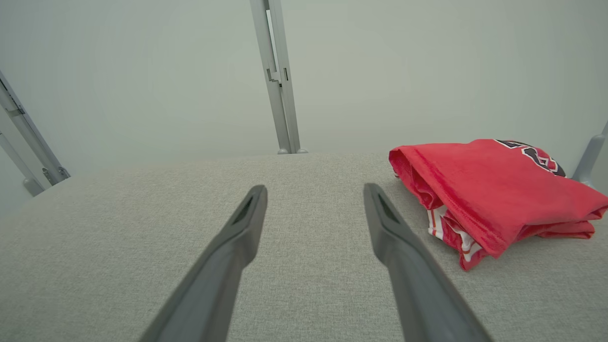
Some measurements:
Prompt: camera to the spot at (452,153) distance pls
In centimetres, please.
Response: Looks like 30.2cm.

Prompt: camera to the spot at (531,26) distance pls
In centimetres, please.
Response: Looks like 58.0cm.

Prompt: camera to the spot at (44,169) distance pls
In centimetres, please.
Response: Looks like 102.4cm.

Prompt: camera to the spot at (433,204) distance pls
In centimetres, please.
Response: Looks like 27.5cm.

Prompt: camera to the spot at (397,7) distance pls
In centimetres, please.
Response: Looks like 60.1cm.

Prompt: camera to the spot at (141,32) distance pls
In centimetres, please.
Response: Looks like 71.9cm.

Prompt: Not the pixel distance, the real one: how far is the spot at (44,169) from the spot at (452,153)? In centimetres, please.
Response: My estimate is 150.3cm.

